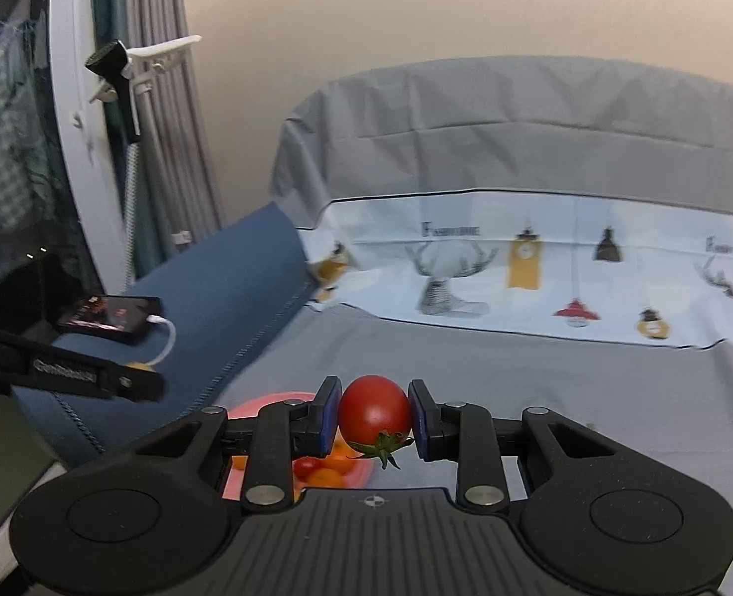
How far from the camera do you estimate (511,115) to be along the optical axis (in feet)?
1.891

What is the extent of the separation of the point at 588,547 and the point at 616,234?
0.710 m

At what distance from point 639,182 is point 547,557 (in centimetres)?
73.3

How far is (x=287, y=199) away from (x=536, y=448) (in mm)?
759

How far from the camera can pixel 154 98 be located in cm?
73.7

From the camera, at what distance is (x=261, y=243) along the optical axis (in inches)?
24.71

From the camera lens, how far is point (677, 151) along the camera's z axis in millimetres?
480

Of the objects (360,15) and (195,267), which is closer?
(195,267)

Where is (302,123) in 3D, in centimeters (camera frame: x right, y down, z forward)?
(-13.7, -36.7, 72.0)

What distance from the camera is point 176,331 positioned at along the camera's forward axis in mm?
418

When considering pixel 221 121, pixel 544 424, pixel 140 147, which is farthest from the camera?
pixel 221 121

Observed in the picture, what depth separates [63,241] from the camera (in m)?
1.448

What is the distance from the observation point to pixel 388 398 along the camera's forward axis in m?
0.126

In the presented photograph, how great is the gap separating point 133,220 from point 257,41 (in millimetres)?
589

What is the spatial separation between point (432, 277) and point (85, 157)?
1.080 metres

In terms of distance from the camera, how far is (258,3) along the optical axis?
0.768m

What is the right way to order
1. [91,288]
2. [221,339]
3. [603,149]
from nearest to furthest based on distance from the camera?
[221,339]
[603,149]
[91,288]

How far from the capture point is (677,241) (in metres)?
0.525

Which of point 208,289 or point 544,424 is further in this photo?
point 208,289

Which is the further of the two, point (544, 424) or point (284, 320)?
point (284, 320)

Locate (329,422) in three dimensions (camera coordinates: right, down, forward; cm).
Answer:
(-1.1, 3.8, 10.9)

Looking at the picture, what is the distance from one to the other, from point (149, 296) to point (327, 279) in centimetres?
37.0

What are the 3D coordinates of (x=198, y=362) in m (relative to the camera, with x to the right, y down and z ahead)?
(-0.217, 0.083, 0.445)
